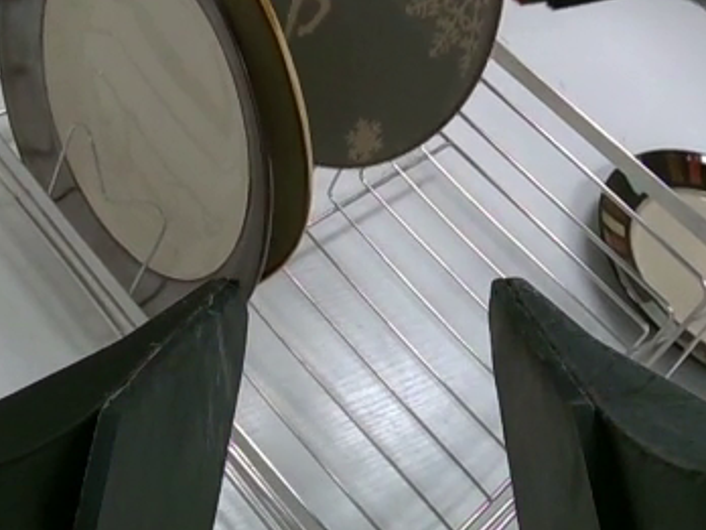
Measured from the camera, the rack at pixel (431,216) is 56.0 centimetres away.
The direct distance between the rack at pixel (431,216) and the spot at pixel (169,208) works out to 22.3 centimetres.
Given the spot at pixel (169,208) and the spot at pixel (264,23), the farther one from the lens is the spot at pixel (169,208).
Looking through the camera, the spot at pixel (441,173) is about 58.7 centimetres away.
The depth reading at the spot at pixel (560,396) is 8.9 centimetres.
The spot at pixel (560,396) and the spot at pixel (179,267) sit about 32.8 centimetres from each other.
